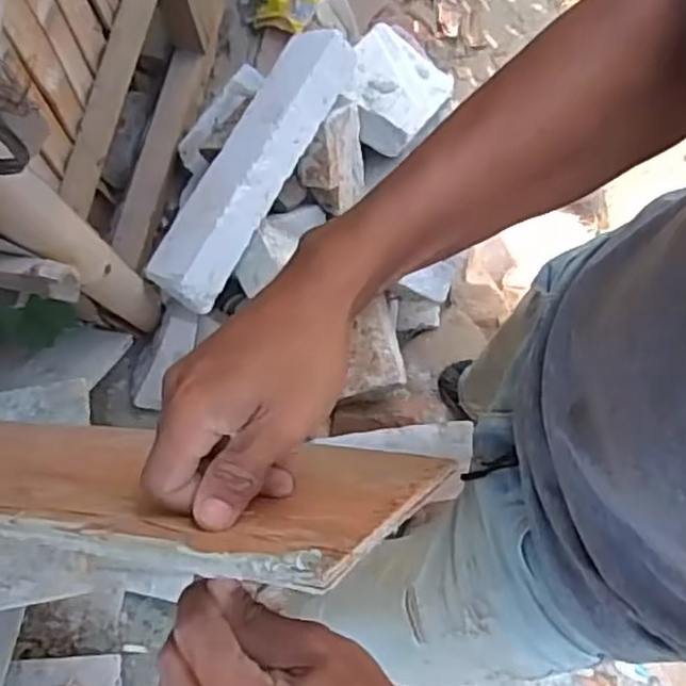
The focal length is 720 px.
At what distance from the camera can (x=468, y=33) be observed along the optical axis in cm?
165.8

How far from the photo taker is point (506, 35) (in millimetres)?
1672

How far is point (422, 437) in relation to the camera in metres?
1.11

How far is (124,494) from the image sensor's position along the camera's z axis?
0.41m

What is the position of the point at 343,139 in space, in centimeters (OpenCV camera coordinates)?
(0.1, -36.6, 128.6)

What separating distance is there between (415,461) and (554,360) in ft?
0.40

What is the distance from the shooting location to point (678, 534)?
1.131 ft

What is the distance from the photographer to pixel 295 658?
0.34 m

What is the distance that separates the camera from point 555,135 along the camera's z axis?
13.80 inches

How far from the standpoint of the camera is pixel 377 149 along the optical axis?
1.36 m

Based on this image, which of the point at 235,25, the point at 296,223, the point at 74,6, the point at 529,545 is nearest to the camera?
the point at 529,545

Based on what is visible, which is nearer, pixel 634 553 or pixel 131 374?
pixel 634 553

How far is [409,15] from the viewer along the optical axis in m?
1.63

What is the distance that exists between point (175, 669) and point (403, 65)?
1.25 m

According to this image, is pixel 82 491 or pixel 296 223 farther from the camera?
pixel 296 223

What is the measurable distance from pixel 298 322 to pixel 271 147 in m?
0.84

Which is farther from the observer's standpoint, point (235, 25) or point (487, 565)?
point (235, 25)

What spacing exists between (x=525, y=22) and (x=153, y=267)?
3.685 feet

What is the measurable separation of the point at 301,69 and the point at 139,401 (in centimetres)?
61.8

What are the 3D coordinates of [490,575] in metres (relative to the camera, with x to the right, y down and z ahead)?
(0.116, 0.183, 0.562)

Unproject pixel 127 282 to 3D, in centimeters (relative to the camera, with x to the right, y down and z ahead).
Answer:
(-30.7, -8.6, 102.2)

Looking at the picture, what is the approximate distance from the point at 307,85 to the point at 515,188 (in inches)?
34.14

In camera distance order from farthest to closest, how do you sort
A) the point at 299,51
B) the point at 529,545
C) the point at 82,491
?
the point at 299,51, the point at 529,545, the point at 82,491
